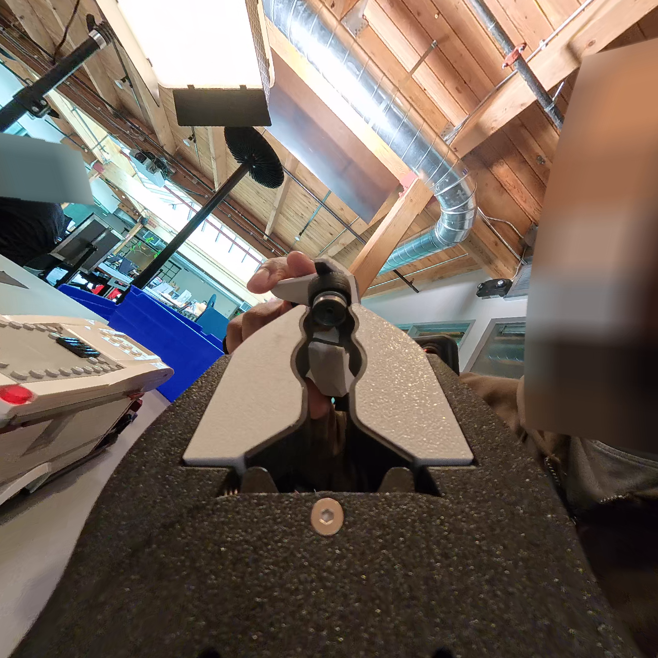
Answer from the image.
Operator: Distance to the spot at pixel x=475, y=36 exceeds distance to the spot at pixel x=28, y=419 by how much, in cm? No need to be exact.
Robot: About 173 centimetres
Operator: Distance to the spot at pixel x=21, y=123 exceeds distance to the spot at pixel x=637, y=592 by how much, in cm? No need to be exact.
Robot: About 469 centimetres
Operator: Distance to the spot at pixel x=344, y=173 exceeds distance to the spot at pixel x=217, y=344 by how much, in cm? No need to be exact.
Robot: About 162 centimetres
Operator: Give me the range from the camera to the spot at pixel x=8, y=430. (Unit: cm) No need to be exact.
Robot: About 10 centimetres
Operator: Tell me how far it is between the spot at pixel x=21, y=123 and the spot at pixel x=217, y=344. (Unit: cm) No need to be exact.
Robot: About 764 centimetres
